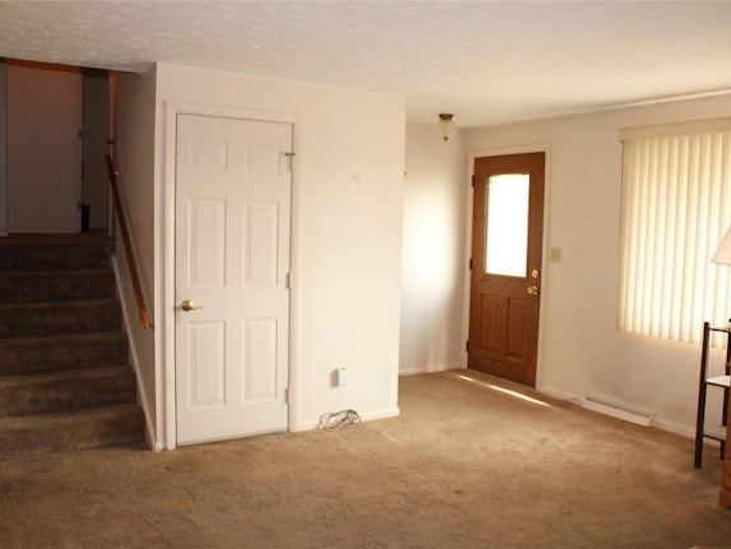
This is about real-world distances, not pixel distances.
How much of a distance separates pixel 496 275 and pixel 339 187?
7.30 ft

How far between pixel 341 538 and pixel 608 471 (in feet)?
5.90

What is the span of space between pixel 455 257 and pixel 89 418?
3.69m

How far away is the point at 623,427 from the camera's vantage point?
4940 mm

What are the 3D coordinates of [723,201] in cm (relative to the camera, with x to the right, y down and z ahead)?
(237, -48, 447)

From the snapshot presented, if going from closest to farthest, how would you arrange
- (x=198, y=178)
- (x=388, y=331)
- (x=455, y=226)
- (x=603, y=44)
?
(x=603, y=44)
(x=198, y=178)
(x=388, y=331)
(x=455, y=226)

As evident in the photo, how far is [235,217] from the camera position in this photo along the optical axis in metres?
4.45

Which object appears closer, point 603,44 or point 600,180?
point 603,44

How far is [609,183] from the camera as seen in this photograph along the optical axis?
5303 mm

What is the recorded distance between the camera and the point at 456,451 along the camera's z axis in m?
4.40

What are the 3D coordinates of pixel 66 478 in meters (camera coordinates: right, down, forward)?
(-1.67, 1.14, 3.85)

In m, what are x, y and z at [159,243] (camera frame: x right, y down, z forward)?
(-1.27, -0.19, 4.26)

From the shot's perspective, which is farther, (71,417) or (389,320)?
(389,320)

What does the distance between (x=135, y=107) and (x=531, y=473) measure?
11.6 ft

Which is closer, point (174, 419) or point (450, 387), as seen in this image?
point (174, 419)

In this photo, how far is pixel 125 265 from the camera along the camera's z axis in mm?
5048

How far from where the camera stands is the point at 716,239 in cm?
454

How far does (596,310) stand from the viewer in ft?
17.8

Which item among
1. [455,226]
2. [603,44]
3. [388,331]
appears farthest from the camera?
[455,226]

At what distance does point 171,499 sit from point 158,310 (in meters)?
1.19

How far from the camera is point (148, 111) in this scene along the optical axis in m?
4.33

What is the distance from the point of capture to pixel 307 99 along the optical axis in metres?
4.62

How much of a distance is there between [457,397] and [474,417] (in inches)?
21.0
